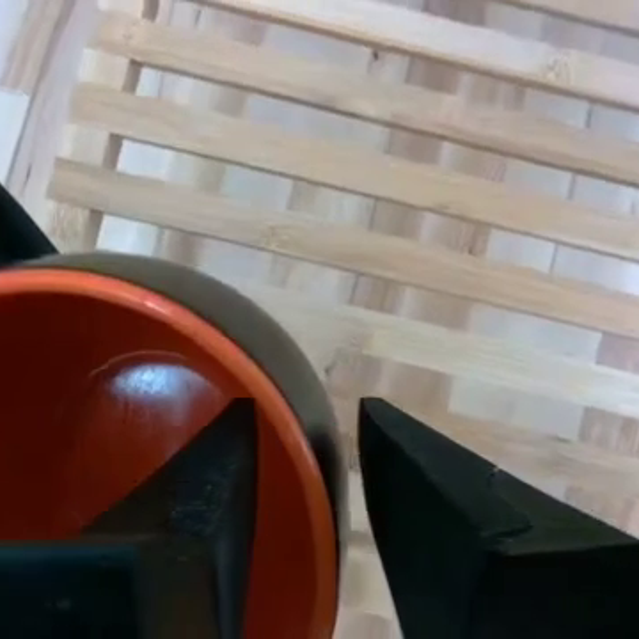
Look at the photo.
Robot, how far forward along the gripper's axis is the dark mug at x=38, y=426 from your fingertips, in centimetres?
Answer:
3 centimetres
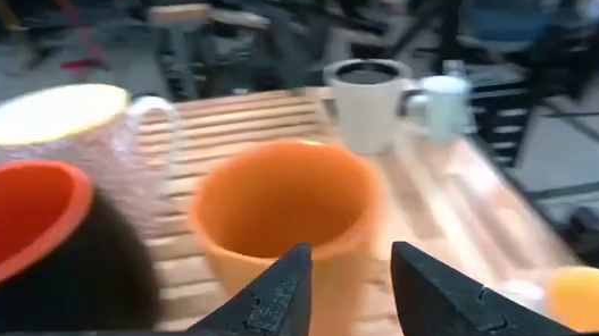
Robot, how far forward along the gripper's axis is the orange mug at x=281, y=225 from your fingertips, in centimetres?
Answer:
9 centimetres
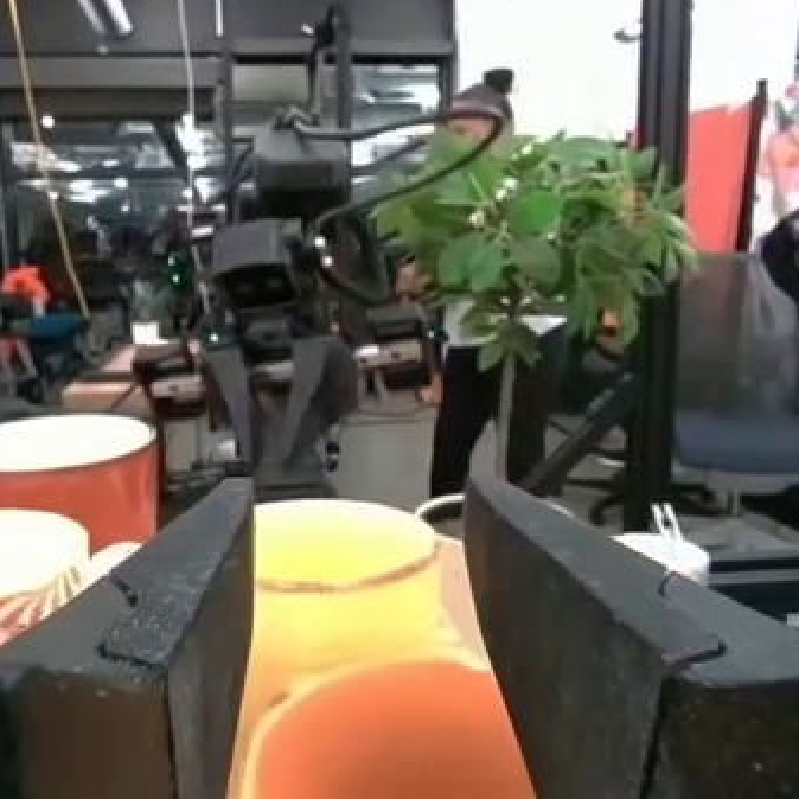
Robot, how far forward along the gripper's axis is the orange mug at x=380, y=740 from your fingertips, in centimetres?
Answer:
5 centimetres
